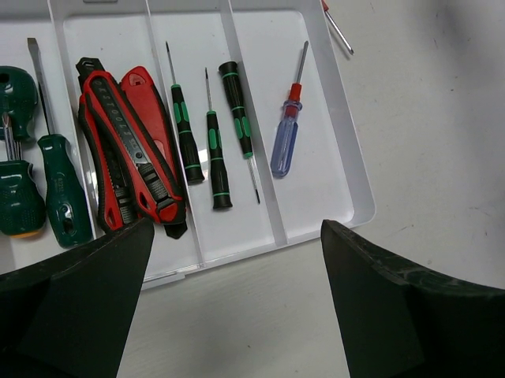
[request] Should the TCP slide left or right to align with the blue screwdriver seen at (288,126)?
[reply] right
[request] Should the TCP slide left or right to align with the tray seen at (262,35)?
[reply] right
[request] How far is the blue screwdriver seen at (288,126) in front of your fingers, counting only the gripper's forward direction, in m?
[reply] 0.178 metres
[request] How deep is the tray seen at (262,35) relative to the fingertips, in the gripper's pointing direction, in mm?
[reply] 275 millimetres
